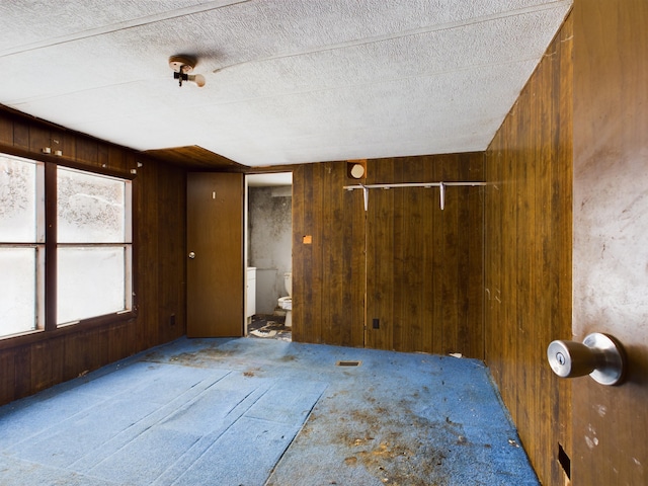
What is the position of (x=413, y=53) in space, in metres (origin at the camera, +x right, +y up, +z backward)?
(0.44, 0.94, -1.56)

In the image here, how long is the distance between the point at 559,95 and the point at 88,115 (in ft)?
9.72

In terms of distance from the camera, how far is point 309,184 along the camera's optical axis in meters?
3.82

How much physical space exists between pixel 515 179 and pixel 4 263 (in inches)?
143

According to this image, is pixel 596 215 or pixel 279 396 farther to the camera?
pixel 279 396

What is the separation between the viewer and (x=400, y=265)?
3.49 m

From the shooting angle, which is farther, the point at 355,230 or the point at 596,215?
the point at 355,230

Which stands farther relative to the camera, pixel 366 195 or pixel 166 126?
pixel 366 195

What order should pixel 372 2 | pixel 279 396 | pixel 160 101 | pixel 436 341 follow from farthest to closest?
pixel 436 341 > pixel 279 396 > pixel 160 101 > pixel 372 2

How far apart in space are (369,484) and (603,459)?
1.38 metres

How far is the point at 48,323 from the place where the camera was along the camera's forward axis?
2553 mm

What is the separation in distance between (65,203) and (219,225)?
1.57m

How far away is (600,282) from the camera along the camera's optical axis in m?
0.52

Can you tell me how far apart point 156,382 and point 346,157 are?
2.87 m

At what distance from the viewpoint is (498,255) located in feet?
8.27

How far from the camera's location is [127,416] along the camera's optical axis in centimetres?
218

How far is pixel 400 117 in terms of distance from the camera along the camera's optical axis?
238 centimetres

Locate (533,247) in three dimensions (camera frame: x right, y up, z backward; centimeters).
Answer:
(109, -2, -164)

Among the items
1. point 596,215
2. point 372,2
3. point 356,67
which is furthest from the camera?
point 356,67

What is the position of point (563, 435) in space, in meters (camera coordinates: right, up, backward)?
(0.98, -0.79, -1.29)

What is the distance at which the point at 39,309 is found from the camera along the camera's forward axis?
8.33 ft

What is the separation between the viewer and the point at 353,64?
166 cm

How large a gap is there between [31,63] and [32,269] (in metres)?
1.66
